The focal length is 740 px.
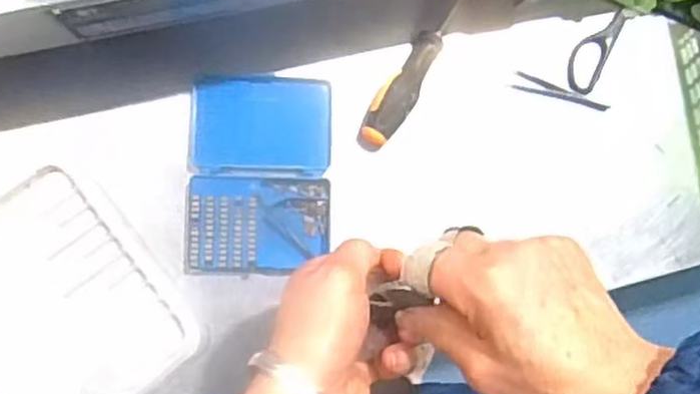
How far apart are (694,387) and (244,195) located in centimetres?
34.3

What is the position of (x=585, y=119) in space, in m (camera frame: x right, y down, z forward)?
(0.193, -0.063, 0.594)

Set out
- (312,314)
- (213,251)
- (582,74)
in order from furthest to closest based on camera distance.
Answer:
(582,74) → (213,251) → (312,314)

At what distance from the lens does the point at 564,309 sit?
31.8 centimetres

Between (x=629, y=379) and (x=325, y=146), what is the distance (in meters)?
0.308

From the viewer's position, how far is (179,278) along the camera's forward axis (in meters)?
0.548

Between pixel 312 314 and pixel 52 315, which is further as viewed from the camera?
pixel 52 315

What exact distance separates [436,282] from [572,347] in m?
0.066

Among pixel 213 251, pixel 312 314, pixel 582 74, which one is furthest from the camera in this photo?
pixel 582 74

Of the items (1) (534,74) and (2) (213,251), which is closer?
(2) (213,251)

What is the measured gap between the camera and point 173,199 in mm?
558

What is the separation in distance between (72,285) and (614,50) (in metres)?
0.463

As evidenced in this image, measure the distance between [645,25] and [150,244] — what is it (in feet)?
1.426

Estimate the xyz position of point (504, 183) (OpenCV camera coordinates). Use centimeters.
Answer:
(12.5, -1.1, 59.3)

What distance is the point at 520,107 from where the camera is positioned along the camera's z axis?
1.945 feet

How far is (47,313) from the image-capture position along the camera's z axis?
541 millimetres

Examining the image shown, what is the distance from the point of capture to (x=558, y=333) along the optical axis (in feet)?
1.026

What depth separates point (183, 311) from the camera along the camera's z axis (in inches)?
21.46

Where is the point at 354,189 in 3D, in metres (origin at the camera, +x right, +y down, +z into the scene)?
(0.003, -0.005, 0.565)

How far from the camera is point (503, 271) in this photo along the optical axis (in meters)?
0.318

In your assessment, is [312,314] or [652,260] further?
[652,260]

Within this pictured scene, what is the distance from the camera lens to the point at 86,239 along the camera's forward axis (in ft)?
1.801
